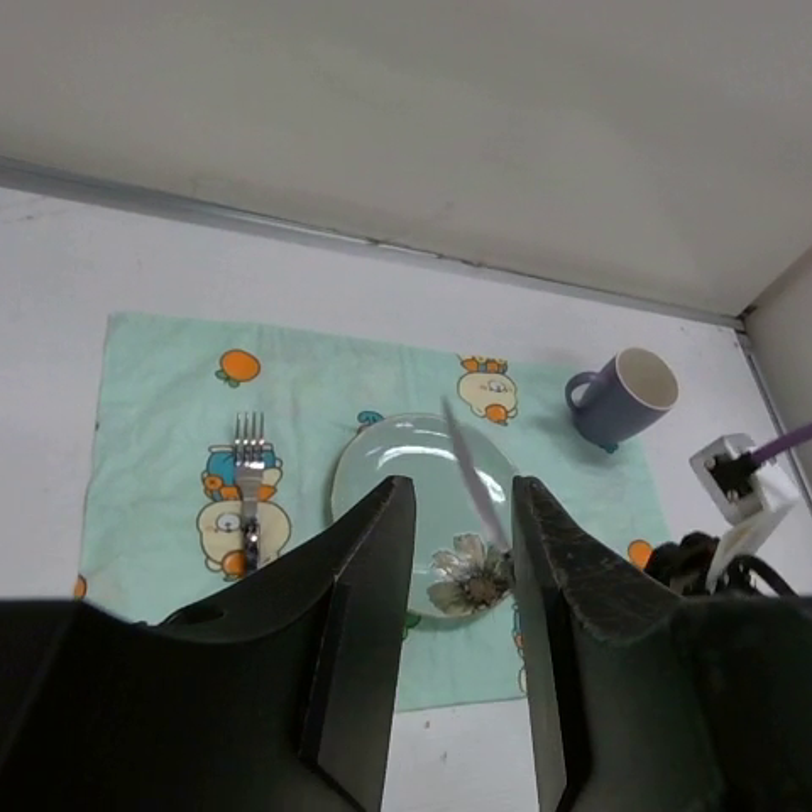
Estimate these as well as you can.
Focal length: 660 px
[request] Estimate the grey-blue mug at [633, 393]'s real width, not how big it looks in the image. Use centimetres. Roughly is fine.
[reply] 8
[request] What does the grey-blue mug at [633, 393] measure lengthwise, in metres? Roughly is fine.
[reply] 0.12
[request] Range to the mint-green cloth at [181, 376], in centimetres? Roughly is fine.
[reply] 57
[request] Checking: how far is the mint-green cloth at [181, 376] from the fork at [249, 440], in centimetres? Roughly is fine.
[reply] 8
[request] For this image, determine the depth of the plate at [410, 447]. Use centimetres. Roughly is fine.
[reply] 64
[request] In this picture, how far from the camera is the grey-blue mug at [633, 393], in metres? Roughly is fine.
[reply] 0.73
